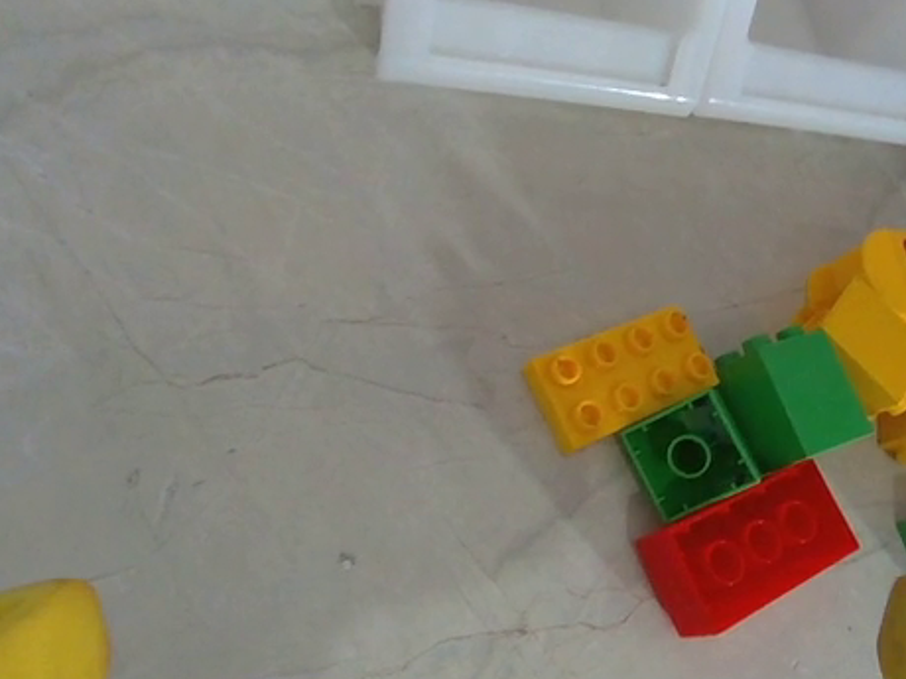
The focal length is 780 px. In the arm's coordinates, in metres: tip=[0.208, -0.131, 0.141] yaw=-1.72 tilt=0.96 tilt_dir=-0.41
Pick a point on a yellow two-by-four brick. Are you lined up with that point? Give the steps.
Yellow two-by-four brick: pixel (607, 380)
Where the gripper would land, going straight down: (319, 668)
Error right in the image ≈ 0.083 m
Error up in the image ≈ 0.086 m
Image right, in the arm's axes = (cos(yaw), sin(yaw)) = (cos(-1.72), sin(-1.72)) = (-0.149, -0.989)
Image up, in the arm's axes = (-sin(yaw), cos(yaw)) = (0.989, -0.149)
Move = error right * image right + error up * image up = 0.083 * (-0.149, -0.989) + 0.086 * (0.989, -0.149) = (0.073, -0.095) m
Target = tip + move = (0.208, -0.131) + (0.073, -0.095) = (0.281, -0.226) m
Length of the move = sqrt(0.073^2 + (-0.095)^2) = 0.120 m
Lined up (within 0.02 m)? 0.120 >= 0.02, so no
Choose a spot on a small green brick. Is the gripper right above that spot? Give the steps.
Small green brick: pixel (690, 459)
Where the gripper would land, going straight down: (319, 668)
Error right in the image ≈ 0.108 m
Error up in the image ≈ 0.062 m
Image right, in the arm's axes = (cos(yaw), sin(yaw)) = (cos(-1.72), sin(-1.72)) = (-0.149, -0.989)
Image up, in the arm's axes = (-sin(yaw), cos(yaw)) = (0.989, -0.149)
Move = error right * image right + error up * image up = 0.108 * (-0.149, -0.989) + 0.062 * (0.989, -0.149) = (0.045, -0.116) m
Target = tip + move = (0.208, -0.131) + (0.045, -0.116) = (0.253, -0.247) m
Length of the move = sqrt(0.045^2 + (-0.116)^2) = 0.124 m
Lined up (within 0.02 m)? 0.124 >= 0.02, so no
